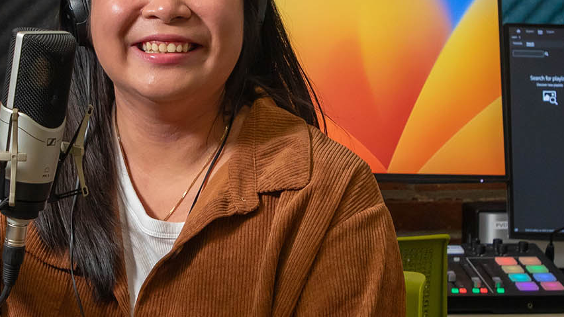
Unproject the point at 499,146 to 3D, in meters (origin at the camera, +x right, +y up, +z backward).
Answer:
(0.45, 0.02, -2.03)

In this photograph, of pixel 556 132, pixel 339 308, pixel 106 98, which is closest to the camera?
pixel 339 308

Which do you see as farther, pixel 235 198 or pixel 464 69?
pixel 464 69

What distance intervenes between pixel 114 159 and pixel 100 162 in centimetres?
2

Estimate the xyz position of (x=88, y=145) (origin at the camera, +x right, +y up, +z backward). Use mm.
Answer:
(-273, 18, -1307)

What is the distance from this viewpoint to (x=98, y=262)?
1.17 meters

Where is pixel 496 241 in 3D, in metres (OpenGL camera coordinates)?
(0.42, -0.16, -1.91)

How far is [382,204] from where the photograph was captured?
1.24 meters

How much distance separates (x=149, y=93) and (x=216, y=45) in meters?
0.11

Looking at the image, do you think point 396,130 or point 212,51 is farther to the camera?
point 396,130

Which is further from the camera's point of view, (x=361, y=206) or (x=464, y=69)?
(x=464, y=69)

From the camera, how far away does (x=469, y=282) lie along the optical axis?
1722mm

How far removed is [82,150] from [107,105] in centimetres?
31

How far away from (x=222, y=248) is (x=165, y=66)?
0.82ft

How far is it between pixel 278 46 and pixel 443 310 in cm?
50

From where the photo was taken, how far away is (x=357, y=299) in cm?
114

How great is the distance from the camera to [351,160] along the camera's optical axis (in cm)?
125

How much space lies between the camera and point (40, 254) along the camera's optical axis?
3.89 feet

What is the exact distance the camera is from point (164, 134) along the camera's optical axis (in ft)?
4.28

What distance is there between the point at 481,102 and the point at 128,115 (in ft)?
3.14

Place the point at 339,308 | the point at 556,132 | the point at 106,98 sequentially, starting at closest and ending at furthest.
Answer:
the point at 339,308 < the point at 106,98 < the point at 556,132

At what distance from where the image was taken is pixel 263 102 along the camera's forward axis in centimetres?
134

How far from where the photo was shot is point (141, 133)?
51.6 inches
